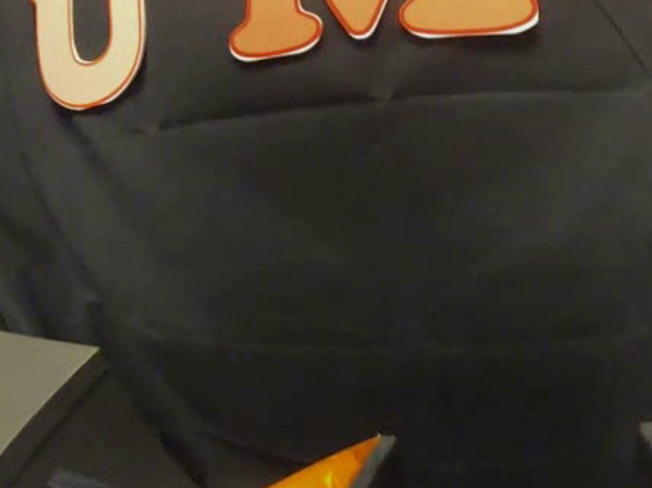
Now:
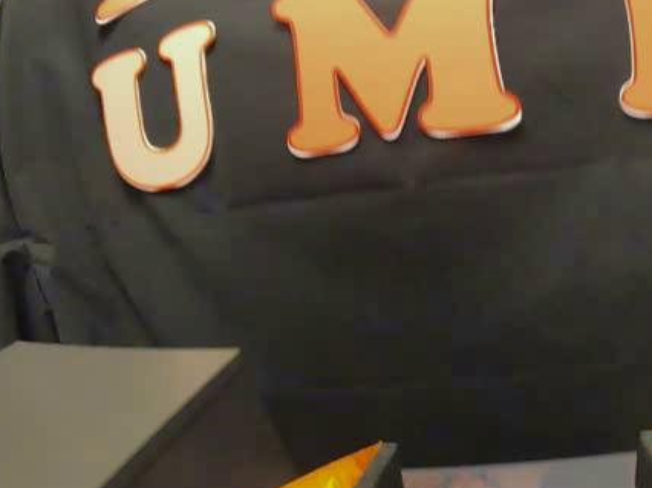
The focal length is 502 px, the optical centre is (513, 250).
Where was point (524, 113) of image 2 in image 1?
[541, 17]
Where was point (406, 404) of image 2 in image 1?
[370, 370]
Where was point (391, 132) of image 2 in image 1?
[362, 31]
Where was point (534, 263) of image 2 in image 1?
[536, 210]
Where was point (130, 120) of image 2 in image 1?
[61, 31]
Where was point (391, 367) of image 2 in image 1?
[350, 328]
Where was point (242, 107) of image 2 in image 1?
[182, 7]
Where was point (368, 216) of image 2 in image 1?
[327, 140]
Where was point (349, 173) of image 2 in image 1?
[308, 85]
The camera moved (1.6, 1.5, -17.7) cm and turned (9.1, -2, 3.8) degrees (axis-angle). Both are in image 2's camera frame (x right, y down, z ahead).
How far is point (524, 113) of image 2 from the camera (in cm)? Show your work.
Match in image 1: (541, 17)
Lens distortion: too large to triangulate
Depth: about 73.7 cm
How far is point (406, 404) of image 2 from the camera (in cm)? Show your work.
Match in image 1: (370, 370)
Lens distortion: too large to triangulate
Depth: about 88.1 cm
